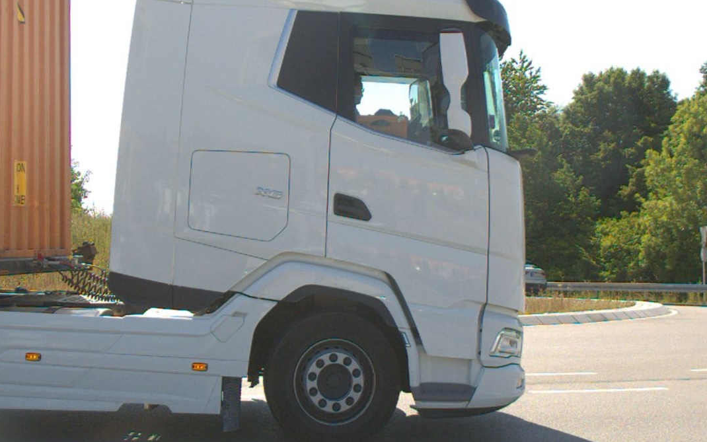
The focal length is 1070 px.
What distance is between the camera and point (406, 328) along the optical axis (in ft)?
24.9

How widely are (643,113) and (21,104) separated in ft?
207

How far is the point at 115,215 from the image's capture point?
7536 millimetres

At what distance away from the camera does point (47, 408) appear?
297 inches

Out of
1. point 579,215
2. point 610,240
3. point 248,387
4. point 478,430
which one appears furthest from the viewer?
point 579,215

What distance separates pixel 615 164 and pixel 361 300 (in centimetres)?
6045

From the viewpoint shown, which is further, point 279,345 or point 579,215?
point 579,215

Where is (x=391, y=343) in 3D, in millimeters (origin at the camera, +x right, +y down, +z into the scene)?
(268, 826, 7592)

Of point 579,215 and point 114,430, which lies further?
point 579,215

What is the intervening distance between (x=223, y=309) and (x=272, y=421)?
90 cm

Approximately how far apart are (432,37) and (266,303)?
7.46ft

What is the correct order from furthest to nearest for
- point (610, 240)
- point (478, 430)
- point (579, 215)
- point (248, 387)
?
point (579, 215) > point (610, 240) > point (478, 430) > point (248, 387)

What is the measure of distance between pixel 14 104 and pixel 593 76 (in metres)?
65.1

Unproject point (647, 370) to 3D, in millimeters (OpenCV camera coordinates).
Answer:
(3416, 1670, 12702)

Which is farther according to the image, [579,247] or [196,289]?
[579,247]

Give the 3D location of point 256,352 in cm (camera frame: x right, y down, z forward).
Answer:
(-70, 90, 760)

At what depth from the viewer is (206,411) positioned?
907cm

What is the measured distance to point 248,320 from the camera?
7707mm

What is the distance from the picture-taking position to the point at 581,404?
988cm

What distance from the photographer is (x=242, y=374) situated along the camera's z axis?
744cm

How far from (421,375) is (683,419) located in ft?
9.07

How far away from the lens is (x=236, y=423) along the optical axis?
8.41m

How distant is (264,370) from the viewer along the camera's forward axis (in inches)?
296
